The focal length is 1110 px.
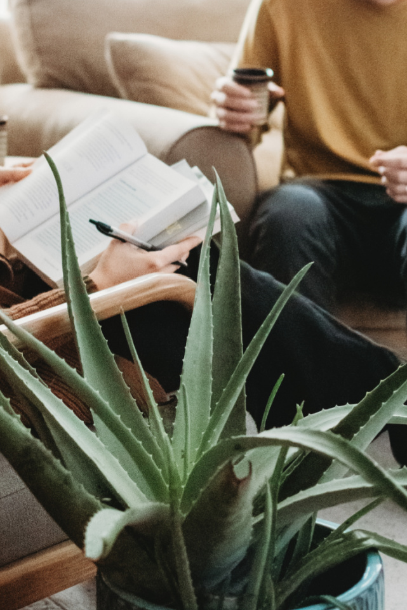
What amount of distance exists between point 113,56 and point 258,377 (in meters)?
1.14

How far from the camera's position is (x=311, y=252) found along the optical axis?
2.17m

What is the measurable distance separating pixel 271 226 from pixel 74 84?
83cm

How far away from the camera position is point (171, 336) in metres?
1.57

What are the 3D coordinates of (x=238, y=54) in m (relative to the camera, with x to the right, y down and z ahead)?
(0.08, -0.57, 2.49)

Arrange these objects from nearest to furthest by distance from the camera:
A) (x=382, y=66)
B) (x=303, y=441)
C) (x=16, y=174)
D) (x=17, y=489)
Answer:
1. (x=303, y=441)
2. (x=17, y=489)
3. (x=16, y=174)
4. (x=382, y=66)

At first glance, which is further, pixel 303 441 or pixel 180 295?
pixel 180 295

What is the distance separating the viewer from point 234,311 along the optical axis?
1182mm

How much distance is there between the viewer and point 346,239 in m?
2.29

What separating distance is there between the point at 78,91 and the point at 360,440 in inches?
72.6

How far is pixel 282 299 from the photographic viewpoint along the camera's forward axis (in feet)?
3.53

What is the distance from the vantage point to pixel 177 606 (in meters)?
1.08

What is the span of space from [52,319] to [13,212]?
1.65 ft

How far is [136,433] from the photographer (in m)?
1.12

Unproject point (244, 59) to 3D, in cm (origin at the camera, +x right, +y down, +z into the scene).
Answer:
(9, -55, 246)

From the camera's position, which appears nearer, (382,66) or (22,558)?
(22,558)

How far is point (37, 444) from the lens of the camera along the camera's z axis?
994mm

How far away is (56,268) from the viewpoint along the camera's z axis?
166 centimetres

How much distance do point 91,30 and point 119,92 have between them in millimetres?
226

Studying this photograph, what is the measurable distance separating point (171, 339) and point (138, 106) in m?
0.94

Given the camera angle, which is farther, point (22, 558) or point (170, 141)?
point (170, 141)

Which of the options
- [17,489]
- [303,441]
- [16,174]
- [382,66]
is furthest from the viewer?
[382,66]

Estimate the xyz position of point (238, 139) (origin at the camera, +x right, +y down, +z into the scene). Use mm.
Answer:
(69, -325, 2162)
